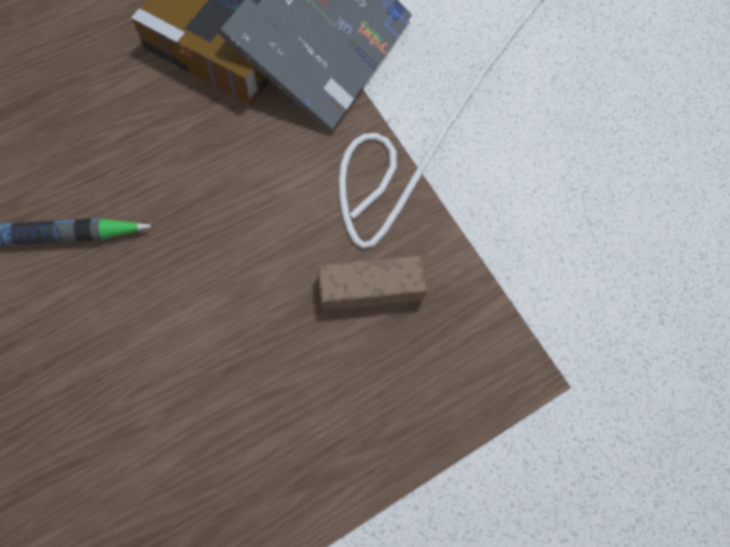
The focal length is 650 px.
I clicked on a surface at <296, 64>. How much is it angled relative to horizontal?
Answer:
~29 deg
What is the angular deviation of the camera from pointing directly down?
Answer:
~20 deg
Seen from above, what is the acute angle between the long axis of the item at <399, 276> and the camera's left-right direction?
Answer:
~7 deg
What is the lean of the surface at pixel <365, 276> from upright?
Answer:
~90 deg
